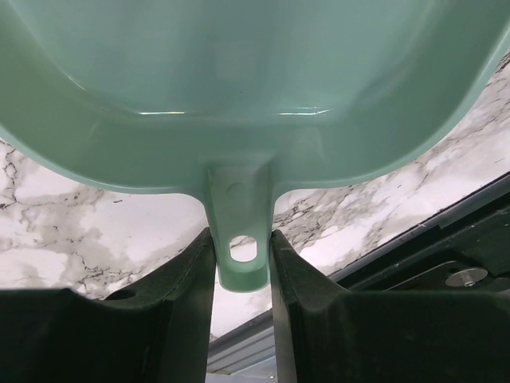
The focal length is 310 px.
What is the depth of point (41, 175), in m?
0.145
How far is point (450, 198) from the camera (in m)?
0.176
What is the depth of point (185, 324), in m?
0.075
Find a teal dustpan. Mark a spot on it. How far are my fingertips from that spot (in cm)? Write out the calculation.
Where the fingertips would meet: at (243, 234), depth ≈ 14.9 cm
Teal dustpan: at (233, 104), depth ≈ 11.7 cm
Forward = object depth - fingertip depth = 11.7 - 14.9 = -3.2 cm
Right of the fingertips ≈ -0.3 cm
Down from the fingertips ≈ -5.3 cm
Distance = sqrt(forward^2 + right^2 + down^2) = sqrt((-3.2)^2 + (-0.3)^2 + (-5.3)^2) = 6.2 cm
